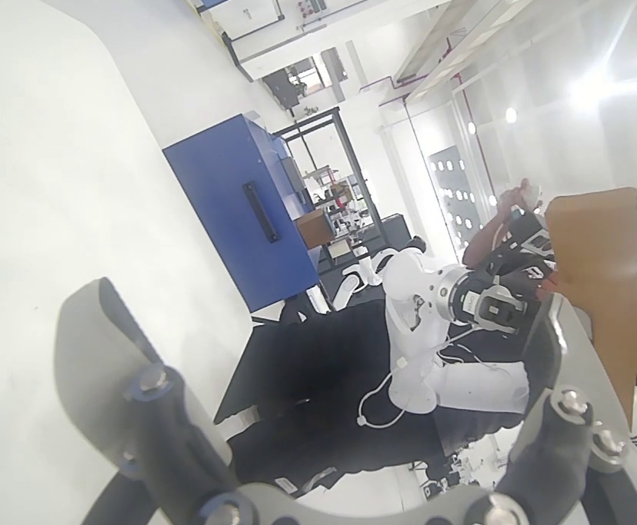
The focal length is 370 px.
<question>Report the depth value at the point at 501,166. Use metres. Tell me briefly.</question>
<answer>Looks like 6.8 m.</answer>
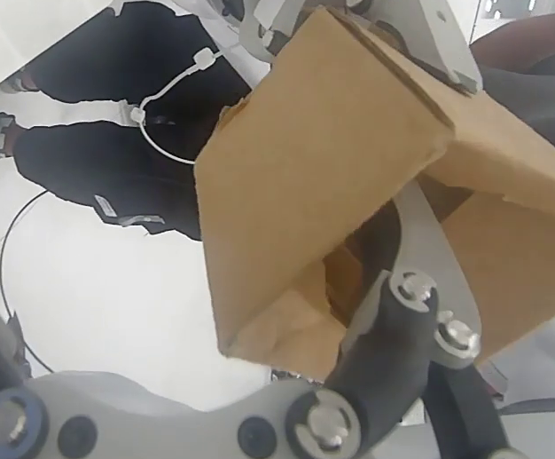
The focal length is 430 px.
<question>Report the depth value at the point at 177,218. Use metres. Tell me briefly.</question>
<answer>Looks like 0.8 m.</answer>
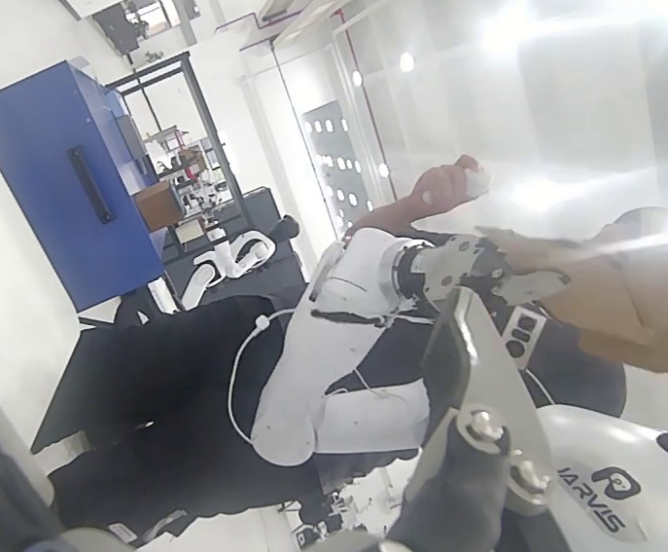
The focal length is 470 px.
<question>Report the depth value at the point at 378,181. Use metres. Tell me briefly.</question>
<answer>Looks like 8.2 m.</answer>
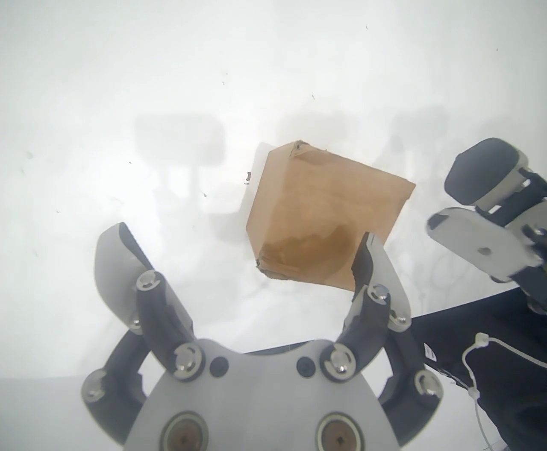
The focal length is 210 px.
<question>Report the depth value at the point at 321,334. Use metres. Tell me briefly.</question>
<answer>Looks like 0.3 m.</answer>
